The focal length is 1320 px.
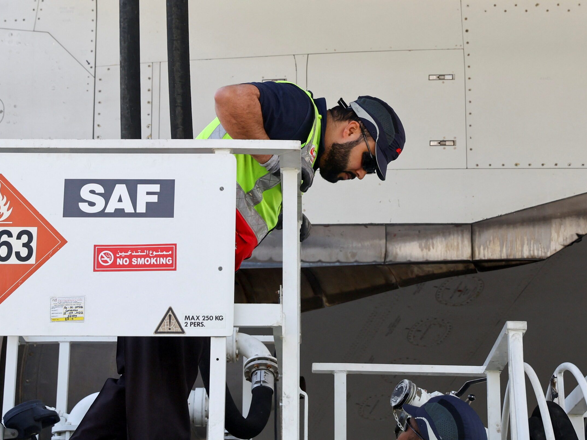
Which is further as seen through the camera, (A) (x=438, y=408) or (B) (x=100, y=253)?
(A) (x=438, y=408)

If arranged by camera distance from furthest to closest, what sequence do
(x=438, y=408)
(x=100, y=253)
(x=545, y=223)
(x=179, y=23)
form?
(x=545, y=223) → (x=179, y=23) → (x=438, y=408) → (x=100, y=253)

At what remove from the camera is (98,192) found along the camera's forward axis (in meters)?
3.38

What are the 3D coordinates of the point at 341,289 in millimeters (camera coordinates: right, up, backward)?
(328, -470, -8970)

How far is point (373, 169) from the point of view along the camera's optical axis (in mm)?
4685

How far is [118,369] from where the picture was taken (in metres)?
4.33

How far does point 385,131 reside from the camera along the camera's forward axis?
4.53 meters

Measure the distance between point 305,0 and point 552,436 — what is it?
561 cm

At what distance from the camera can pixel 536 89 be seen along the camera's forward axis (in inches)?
349

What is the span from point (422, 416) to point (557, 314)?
27.4 feet

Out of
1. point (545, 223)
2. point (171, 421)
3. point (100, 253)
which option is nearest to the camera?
point (100, 253)

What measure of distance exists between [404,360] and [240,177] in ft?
29.4

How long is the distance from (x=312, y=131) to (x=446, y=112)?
468cm

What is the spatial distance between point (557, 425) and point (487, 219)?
398 cm

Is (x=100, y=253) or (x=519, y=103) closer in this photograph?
(x=100, y=253)

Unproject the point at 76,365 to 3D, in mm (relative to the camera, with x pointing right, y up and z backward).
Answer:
(-1416, -952, -8604)

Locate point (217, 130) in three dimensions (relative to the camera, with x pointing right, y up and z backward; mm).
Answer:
(-257, 306, -4468)

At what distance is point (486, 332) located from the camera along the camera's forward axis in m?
12.9

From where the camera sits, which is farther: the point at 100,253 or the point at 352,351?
the point at 352,351

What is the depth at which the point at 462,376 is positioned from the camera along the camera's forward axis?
1280cm

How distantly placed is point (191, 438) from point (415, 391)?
1722 mm

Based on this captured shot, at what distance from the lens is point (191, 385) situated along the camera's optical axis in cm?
436

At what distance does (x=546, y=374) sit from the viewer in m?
13.4
